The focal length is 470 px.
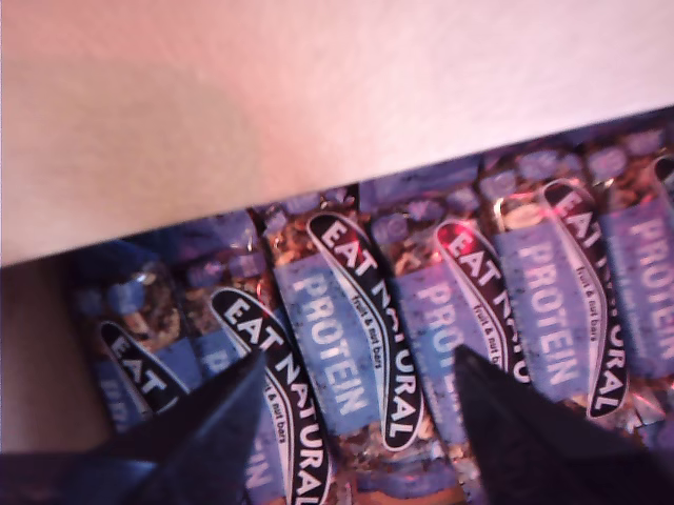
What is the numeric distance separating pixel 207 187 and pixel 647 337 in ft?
0.56

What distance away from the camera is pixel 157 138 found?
8.0 cm

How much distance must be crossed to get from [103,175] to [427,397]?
0.14m

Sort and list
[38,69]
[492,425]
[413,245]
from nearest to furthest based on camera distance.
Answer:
[38,69] → [492,425] → [413,245]

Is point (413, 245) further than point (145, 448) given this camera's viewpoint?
Yes

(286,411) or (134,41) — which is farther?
(286,411)

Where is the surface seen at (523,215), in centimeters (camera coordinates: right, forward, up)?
(6.4, 17.0, 1.5)

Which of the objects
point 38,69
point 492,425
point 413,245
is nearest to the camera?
point 38,69

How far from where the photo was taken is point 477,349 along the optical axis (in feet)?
0.57

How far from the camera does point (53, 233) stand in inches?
3.46

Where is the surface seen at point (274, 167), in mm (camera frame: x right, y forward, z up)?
(-13, 88, 17)

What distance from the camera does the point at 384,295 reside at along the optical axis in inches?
6.74

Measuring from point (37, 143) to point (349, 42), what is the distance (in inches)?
2.05

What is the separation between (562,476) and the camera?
7.7 centimetres

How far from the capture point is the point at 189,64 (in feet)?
0.24

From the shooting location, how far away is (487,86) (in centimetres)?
8.5

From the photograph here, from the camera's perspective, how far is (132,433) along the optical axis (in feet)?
0.29

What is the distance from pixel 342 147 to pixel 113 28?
0.04m

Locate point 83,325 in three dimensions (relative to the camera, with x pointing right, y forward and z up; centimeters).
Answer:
(-8.6, 15.8, -2.2)

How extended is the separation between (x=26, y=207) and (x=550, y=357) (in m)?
0.17

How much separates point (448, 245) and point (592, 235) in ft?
0.17

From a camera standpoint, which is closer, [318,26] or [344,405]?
[318,26]

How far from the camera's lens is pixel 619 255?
0.17 metres
